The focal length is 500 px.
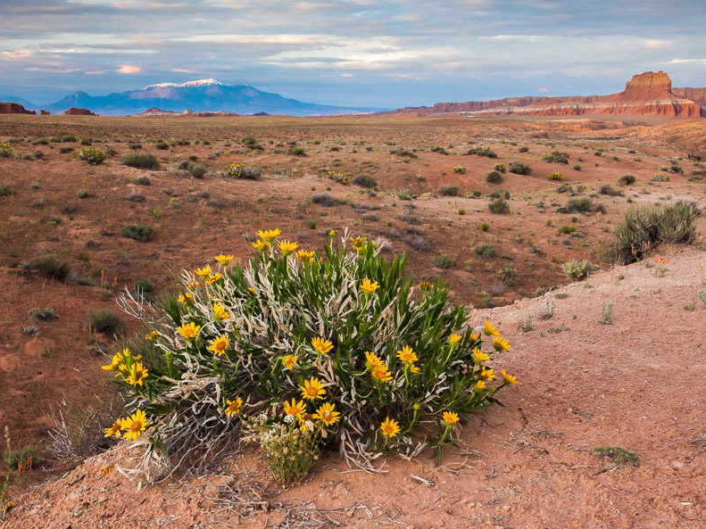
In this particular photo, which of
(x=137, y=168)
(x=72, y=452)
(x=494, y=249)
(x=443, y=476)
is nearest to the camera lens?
(x=443, y=476)

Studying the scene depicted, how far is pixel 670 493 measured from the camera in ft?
8.30

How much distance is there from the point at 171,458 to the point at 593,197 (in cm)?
1894

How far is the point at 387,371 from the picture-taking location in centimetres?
275

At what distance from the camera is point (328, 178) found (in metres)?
21.5

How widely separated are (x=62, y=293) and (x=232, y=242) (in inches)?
159

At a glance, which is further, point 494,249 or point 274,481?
point 494,249

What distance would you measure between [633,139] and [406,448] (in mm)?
72111

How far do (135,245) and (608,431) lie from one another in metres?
10.9

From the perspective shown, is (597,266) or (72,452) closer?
(72,452)

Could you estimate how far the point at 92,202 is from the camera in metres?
13.9

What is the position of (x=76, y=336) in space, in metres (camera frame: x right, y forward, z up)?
(-4.18, 7.74, -1.09)

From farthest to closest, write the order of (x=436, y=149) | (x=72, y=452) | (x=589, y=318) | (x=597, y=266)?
(x=436, y=149) > (x=597, y=266) > (x=589, y=318) > (x=72, y=452)

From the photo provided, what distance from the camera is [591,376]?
4147mm

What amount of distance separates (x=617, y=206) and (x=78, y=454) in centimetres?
1760

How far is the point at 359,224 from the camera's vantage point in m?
13.8

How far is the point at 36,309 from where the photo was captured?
798 cm

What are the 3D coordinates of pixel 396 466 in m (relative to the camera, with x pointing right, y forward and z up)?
(0.25, 2.87, -1.16)

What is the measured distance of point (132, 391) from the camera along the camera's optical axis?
3033 mm

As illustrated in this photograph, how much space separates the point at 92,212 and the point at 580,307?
12.0 meters

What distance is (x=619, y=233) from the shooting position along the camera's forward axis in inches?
443

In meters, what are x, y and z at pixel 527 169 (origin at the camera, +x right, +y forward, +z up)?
(9.07, 25.80, 4.97)

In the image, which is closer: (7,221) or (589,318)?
(589,318)
